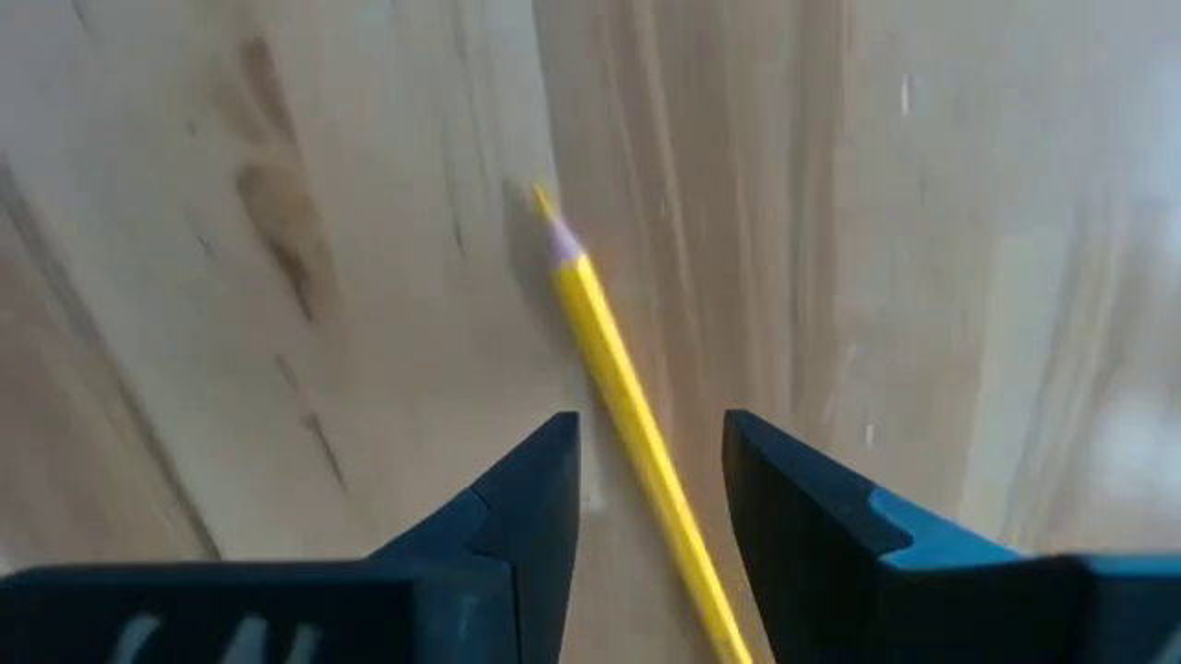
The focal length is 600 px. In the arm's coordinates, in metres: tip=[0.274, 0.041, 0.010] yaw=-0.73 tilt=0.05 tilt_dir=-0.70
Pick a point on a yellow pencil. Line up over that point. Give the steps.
Yellow pencil: pixel (637, 425)
Where the gripper would land: (646, 387)
Offset right in the image ≈ -0.003 m
Offset up in the image ≈ -0.008 m
Image right, in the arm's axes = (cos(yaw), sin(yaw)) = (cos(-0.73), sin(-0.73)) = (0.745, -0.667)
Image up, in the arm's axes = (-sin(yaw), cos(yaw)) = (0.667, 0.745)
Move = offset right · image right + offset up · image up = -0.003 · (0.745, -0.667) + (-0.008) · (0.667, 0.745) = (-0.008, -0.004) m
Goal = tip + move = (0.274, 0.041) + (-0.008, -0.004) = (0.266, 0.037) m
Distance to move = √((-0.008)² + (-0.004)²) = 0.009 m
Lined up already (within 0.02 m)? 0.009 < 0.02, so yes
